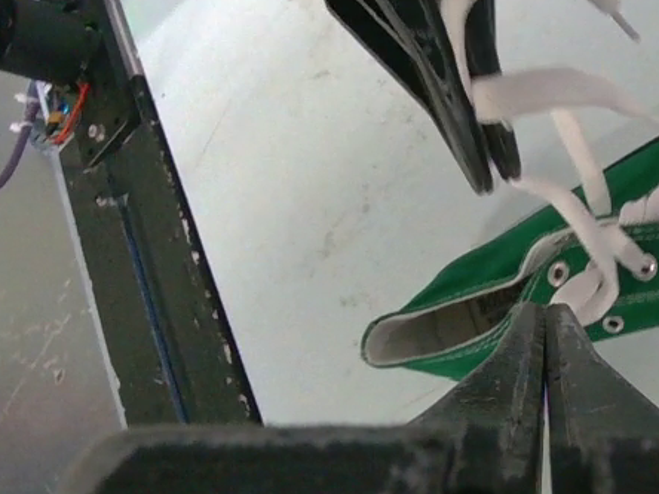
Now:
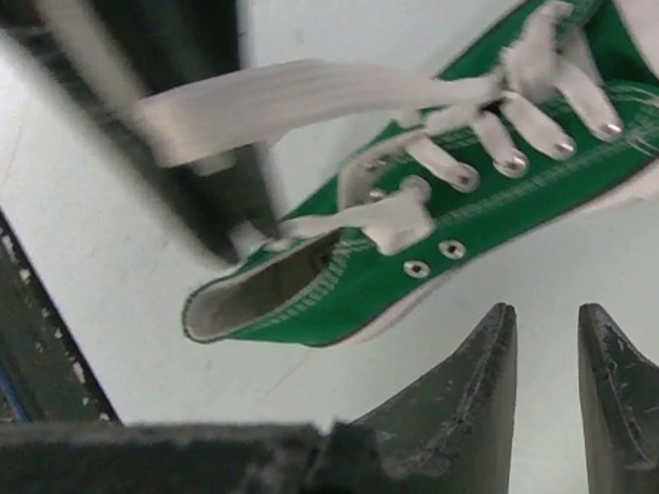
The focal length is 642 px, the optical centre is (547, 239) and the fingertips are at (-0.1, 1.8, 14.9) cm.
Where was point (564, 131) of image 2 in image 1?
out of view
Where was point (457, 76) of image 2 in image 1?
[643, 161]
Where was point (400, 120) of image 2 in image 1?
[593, 206]
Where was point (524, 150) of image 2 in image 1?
out of view
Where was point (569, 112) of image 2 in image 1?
out of view
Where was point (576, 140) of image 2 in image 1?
out of view
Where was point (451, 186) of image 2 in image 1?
[631, 273]
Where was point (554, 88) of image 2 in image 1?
out of view
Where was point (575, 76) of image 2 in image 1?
out of view
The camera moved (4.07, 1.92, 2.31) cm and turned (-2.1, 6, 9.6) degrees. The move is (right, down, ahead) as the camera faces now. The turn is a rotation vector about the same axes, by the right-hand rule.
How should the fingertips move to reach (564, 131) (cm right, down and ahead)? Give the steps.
In image 1: out of view, so can't triangulate
Depth by eye ≈ 21.7 cm
Right of the camera = (x − centre x) × depth ÷ focal length = (564 − 547) × 21.7 ÷ 642 = 0.6 cm
Down from the camera = (y − centre y) × depth ÷ focal length = (131 − 239) × 21.7 ÷ 642 = -3.7 cm
Offset = (right, down, depth) − fingertips = (0.6, -3.7, 21.7) − (-0.1, 1.8, 14.9) = (0.7, -5.5, 6.8) cm
If I closed now, would that point be between the fingertips? no
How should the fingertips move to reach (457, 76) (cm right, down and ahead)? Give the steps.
In image 1: (643, 161)
Lens distortion: small
With the camera's turn undone = (643, 161) rotated by (2.1, -6, -9.6) degrees = (560, 129)
Shift in x = 560 − 457 = 103 px
Pixels from centre = 560 − 547 = 13 px
Depth = (focal length × move right − pixels from centre × move ahead) ÷ shift = (642 × 4.07 − 13 × 2.31) ÷ 103 = (2612.94 − 30.03) ÷ 103 = 2582.91 ÷ 103 = 25.1 cm
Right of the camera = (x − centre x) × depth ÷ focal length = (457 − 547) × 25.1 ÷ 642 = -3.5 cm
Down from the camera = (y − centre y) × depth ÷ focal length = (76 − 239) × 25.1 ÷ 642 = -6.4 cm
Offset = (right, down, depth) − fingertips = (-3.5, -6.4, 25.1) − (-0.1, 1.8, 14.9) = (-3.4, -8.2, 10.2) cm
If I closed now, would that point be between the fingertips? no
